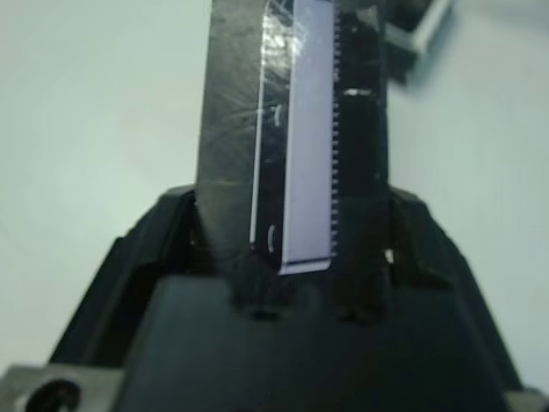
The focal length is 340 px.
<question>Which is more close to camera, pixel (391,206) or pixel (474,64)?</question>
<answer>It looks like pixel (391,206) is nearer.</answer>
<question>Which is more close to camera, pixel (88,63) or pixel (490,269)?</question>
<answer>It looks like pixel (490,269) is nearer.</answer>
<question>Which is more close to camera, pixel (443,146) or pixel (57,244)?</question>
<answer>It looks like pixel (57,244) is nearer.</answer>
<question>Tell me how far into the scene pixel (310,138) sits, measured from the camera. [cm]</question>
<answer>10.2 centimetres from the camera.</answer>
